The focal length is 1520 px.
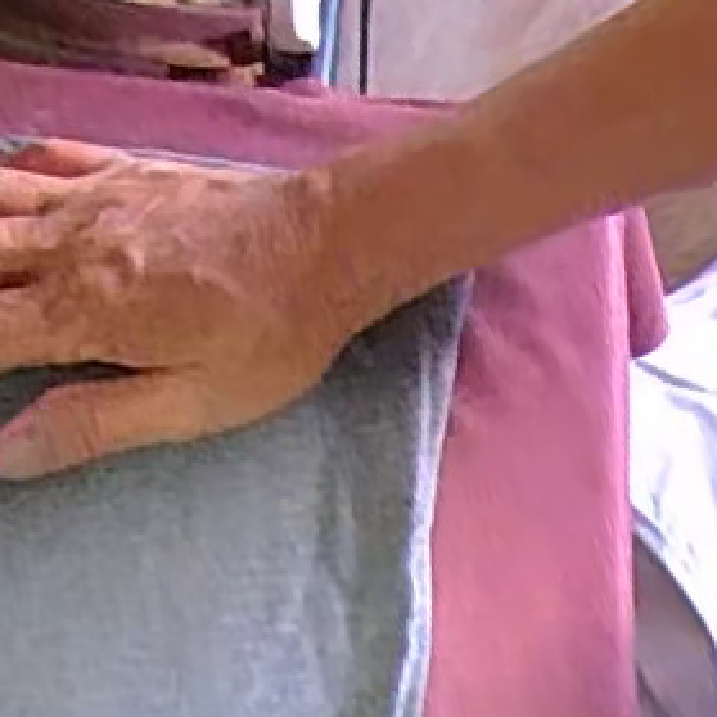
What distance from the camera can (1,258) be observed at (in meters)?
0.42

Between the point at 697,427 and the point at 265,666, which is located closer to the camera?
the point at 265,666

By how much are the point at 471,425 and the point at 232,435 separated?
0.07 m

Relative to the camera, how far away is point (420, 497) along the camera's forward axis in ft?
1.39

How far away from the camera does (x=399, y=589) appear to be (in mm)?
415

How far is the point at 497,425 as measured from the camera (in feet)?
1.48

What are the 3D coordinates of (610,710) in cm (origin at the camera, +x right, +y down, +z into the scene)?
(6.8, 9.5, 41.3)

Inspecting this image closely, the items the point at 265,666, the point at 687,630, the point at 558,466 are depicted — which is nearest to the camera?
the point at 265,666

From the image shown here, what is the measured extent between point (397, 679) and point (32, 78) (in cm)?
22.9

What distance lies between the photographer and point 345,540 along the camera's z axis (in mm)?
421

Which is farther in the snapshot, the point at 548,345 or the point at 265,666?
the point at 548,345

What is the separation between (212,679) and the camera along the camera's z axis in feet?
1.31

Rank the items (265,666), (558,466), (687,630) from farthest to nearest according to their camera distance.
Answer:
(687,630), (558,466), (265,666)

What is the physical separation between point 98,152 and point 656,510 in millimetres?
486

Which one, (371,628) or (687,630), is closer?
(371,628)

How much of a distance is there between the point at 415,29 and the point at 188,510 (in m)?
0.41

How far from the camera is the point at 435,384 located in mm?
443

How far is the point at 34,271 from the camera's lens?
0.42m

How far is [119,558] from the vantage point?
0.41 m

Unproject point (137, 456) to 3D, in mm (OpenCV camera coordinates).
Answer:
(-61, 27, 422)

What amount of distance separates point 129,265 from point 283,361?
0.167 feet

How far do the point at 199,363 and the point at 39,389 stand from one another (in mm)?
45

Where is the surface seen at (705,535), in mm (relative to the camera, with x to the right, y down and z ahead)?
(194, 99, 852)
